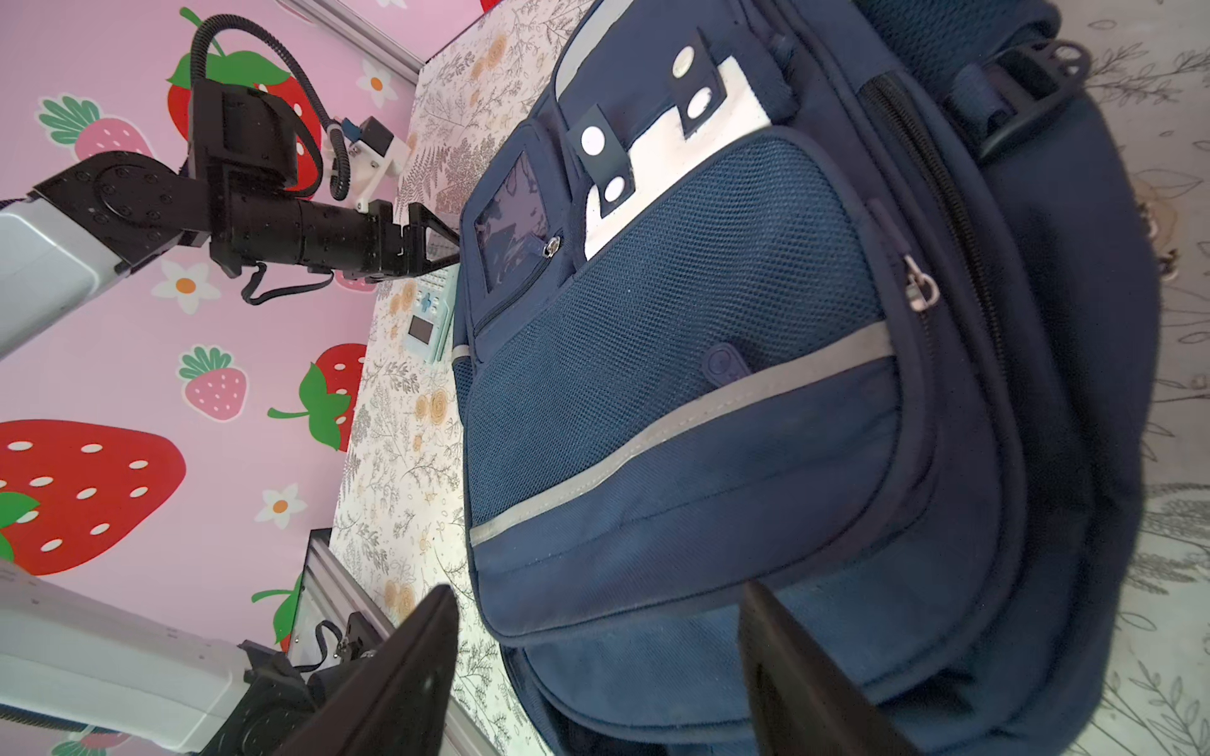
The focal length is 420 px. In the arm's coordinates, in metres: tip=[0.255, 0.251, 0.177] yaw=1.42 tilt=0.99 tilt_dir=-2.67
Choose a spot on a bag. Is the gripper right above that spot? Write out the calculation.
Bag: at (720, 393)
Going straight down, the gripper lands at: (686, 582)
Gap right in the image ≈ 0.012 m
Gap up in the image ≈ 0.052 m
Image right, in the arm's axes = (cos(yaw), sin(yaw)) = (cos(1.42), sin(1.42)) = (0.150, 0.989)
Image up, in the arm's axes = (-sin(yaw), cos(yaw)) = (-0.989, 0.150)
Move = gap right * image right + gap up * image up = 0.012 * (0.150, 0.989) + 0.052 * (-0.989, 0.150) = (-0.050, 0.020) m
Target = tip + move = (0.255, 0.251) + (-0.050, 0.020) = (0.205, 0.271) m
Distance to move = sqrt((-0.050)^2 + 0.020^2) = 0.054 m
Lined up (within 0.02 m)? 0.054 >= 0.02, so no
